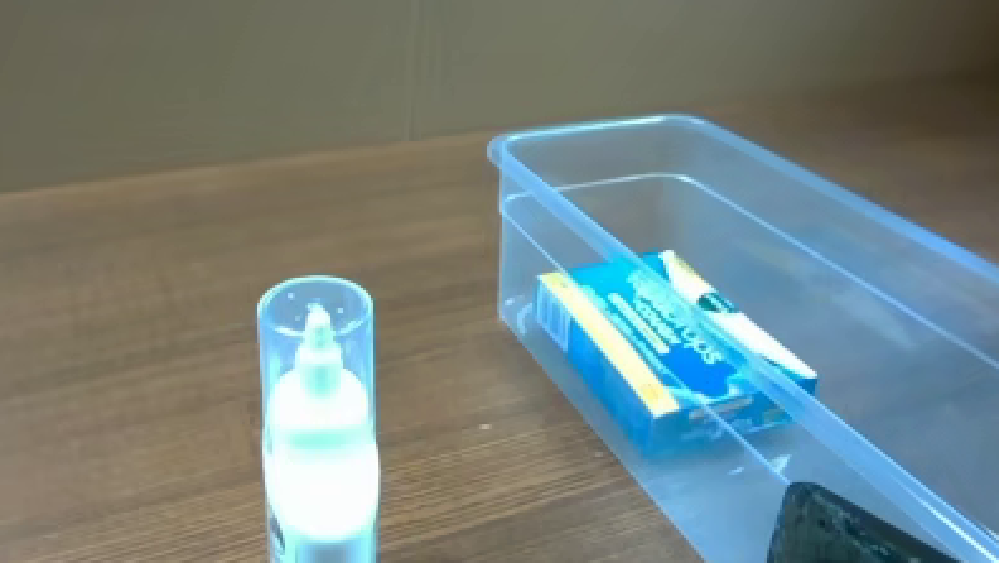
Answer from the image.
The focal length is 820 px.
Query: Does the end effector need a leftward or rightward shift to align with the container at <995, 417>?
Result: Right.
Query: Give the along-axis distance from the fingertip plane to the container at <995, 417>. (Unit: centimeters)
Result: 18.0 centimeters.
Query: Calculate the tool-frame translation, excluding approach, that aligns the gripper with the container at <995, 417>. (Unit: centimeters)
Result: Right 23.6 centimeters and down 12.9 centimeters.
